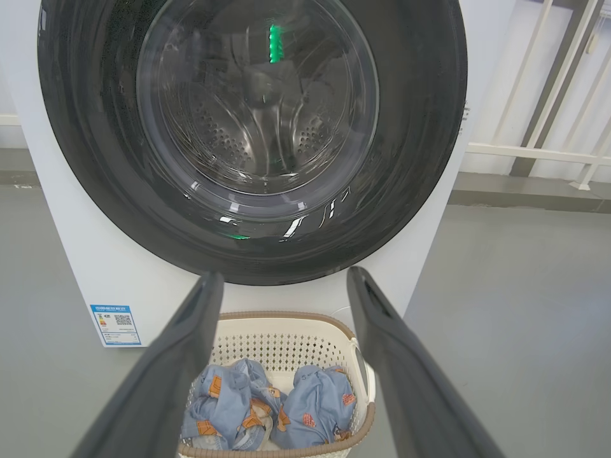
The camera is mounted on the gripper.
Measured from the camera, pixel (559, 45) is 123 centimetres away.
As for pixel (475, 196) and pixel (328, 438), the farther away is pixel (475, 196).
Along the camera's viewing axis, pixel (328, 154) is 45 centimetres out.
Pixel (284, 305) has a depth from the camera of 56 centimetres.
For pixel (559, 36) versus pixel (470, 252), the deeper object is pixel (559, 36).
Pixel (559, 45) lies at a distance from pixel (475, 196) of about 68 centimetres.
